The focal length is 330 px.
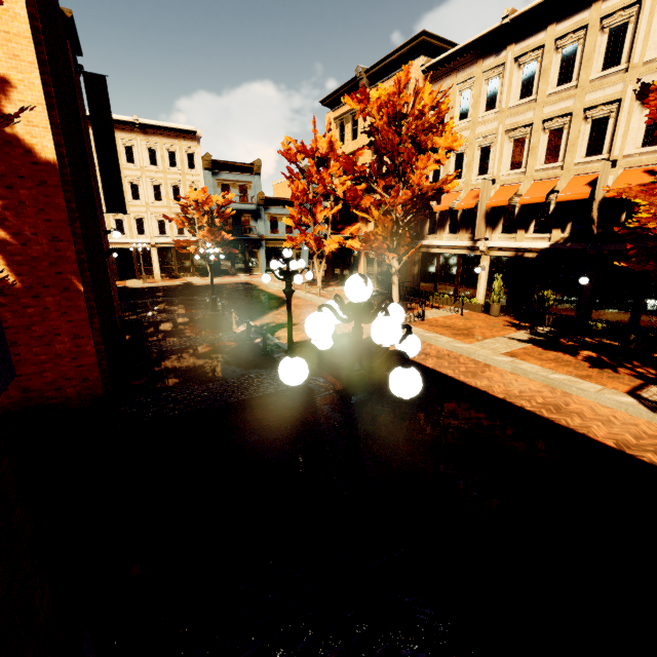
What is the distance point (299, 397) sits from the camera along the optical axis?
8.52 m

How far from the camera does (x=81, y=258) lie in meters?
7.93

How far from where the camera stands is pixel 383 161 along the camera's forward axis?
14375 millimetres

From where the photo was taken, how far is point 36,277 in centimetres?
742

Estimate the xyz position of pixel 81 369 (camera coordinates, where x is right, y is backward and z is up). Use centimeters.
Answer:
(-621, -827, -102)

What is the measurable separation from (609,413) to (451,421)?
4009mm

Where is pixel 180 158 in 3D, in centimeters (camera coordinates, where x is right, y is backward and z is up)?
(-1372, -3039, 1572)

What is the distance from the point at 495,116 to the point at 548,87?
7.75 feet

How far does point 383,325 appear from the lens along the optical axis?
247 centimetres

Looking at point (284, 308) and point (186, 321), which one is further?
point (284, 308)

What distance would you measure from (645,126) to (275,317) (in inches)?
658

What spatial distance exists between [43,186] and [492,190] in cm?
1808

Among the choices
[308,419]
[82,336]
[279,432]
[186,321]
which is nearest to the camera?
[279,432]

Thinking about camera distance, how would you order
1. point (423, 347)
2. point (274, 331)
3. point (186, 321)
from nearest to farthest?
point (423, 347)
point (274, 331)
point (186, 321)

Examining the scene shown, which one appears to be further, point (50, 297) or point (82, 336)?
point (82, 336)

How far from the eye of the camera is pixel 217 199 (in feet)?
100.0

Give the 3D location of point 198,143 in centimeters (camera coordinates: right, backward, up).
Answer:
(-1225, -3100, 1749)

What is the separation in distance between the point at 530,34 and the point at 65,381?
2201 cm

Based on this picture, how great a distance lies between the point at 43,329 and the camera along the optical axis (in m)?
7.70

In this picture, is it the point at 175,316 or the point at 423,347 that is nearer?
the point at 423,347

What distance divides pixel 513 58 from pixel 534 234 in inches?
323

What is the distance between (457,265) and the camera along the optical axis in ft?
64.0

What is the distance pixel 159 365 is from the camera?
34.8ft
